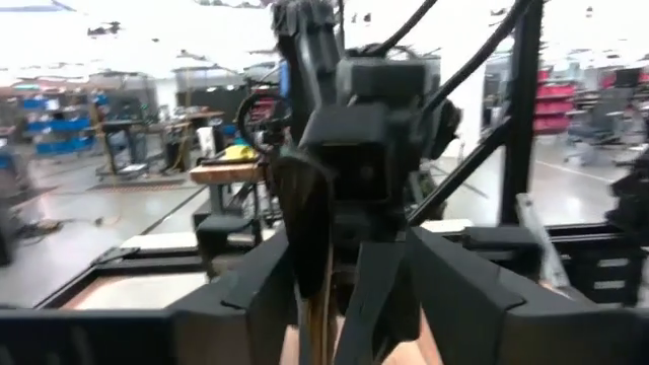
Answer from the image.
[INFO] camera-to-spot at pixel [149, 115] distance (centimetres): 484.6
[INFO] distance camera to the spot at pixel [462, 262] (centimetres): 7.9
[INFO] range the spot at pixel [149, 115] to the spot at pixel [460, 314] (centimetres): 556.6
